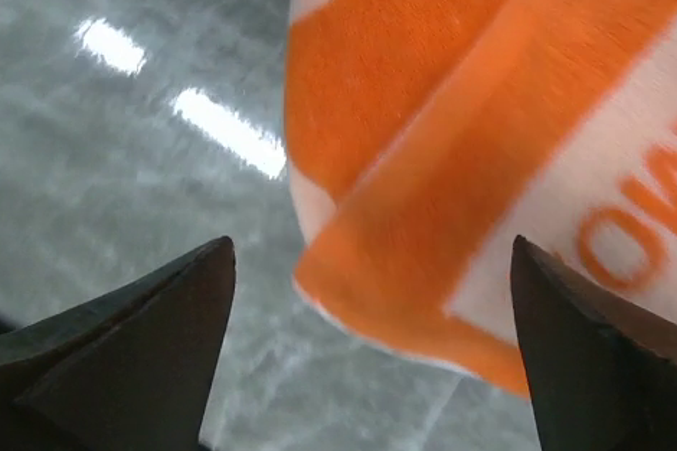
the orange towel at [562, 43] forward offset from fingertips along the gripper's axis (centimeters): 6.9
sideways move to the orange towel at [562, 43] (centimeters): right: 6.0
